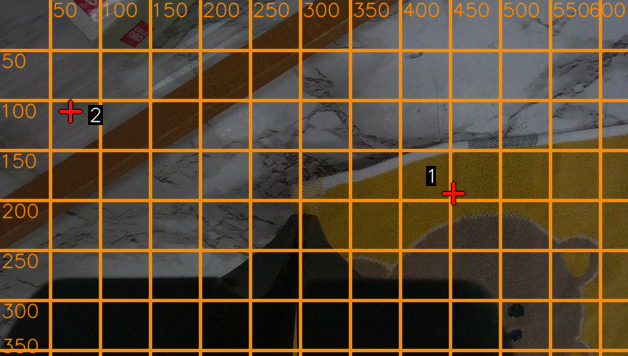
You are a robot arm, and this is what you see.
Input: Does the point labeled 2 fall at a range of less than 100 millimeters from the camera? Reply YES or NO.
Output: NO.
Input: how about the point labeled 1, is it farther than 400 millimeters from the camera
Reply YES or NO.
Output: NO.
